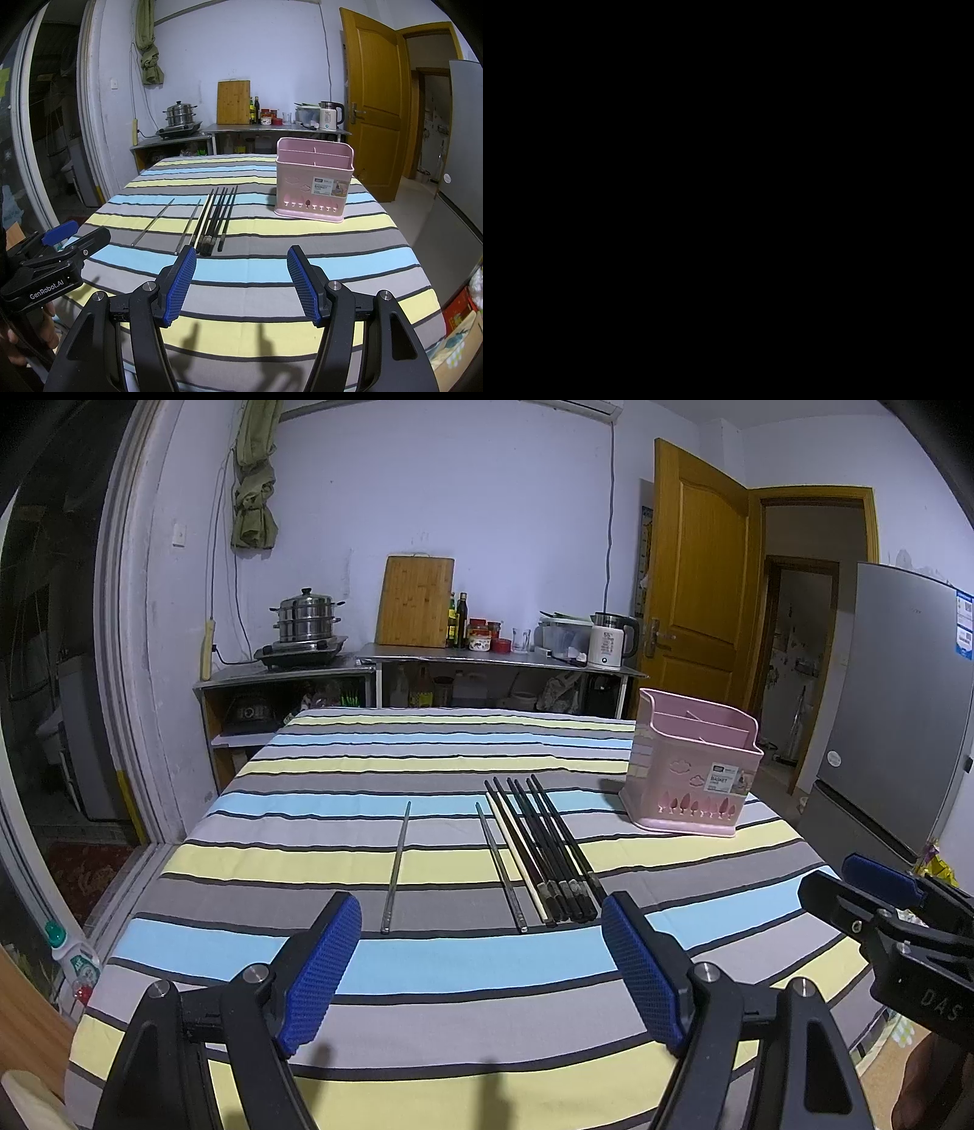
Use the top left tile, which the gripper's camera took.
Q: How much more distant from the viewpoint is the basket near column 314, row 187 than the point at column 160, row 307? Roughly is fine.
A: roughly 254 millimeters
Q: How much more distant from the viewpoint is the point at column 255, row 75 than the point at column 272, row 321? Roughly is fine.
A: roughly 1273 millimeters
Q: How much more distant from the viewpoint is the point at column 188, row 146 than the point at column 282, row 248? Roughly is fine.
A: roughly 1172 millimeters
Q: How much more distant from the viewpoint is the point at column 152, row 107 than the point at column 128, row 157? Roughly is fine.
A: roughly 249 millimeters
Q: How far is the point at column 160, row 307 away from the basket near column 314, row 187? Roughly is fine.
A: roughly 313 millimeters
